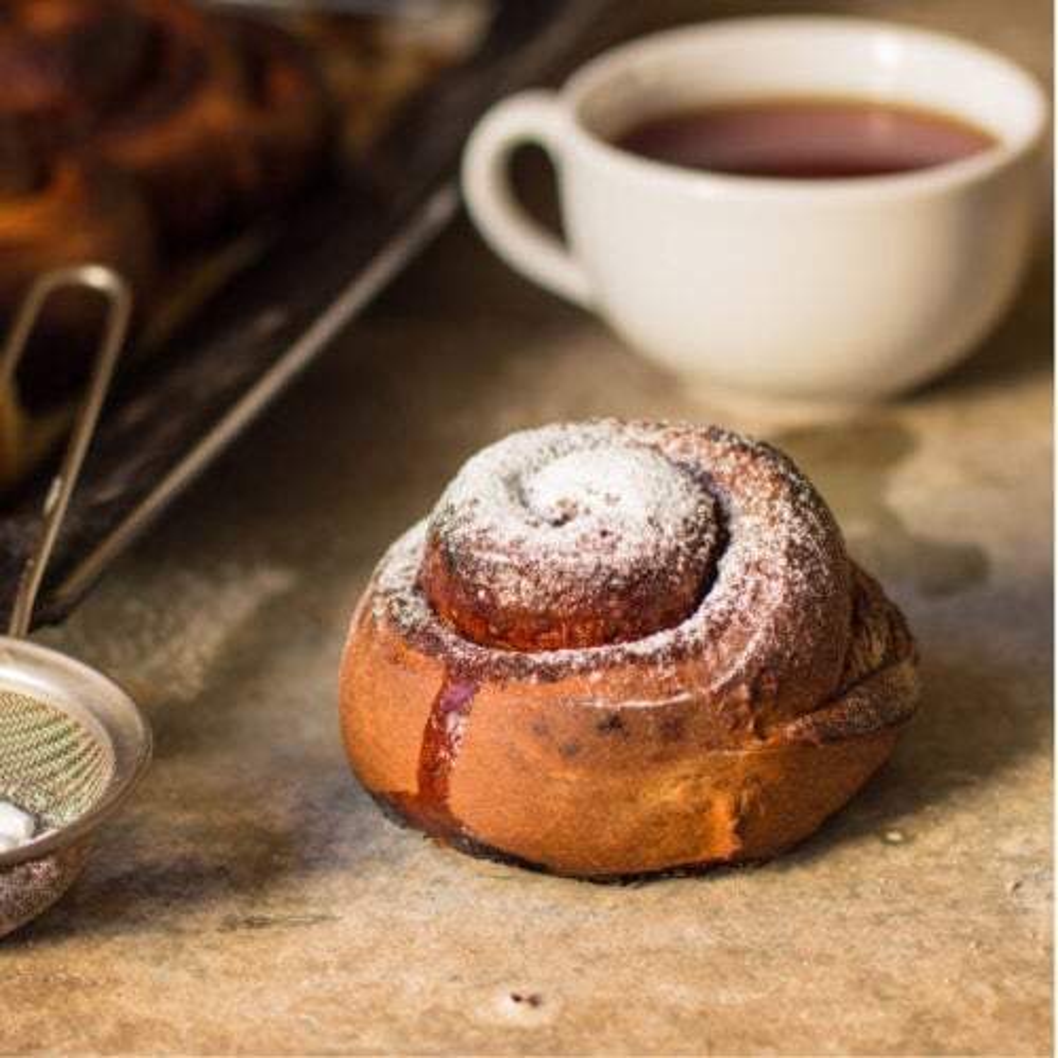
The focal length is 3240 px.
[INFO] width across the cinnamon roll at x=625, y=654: 92 millimeters.
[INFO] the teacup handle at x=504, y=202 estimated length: 41 millimeters.
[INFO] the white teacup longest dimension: 114 millimeters.
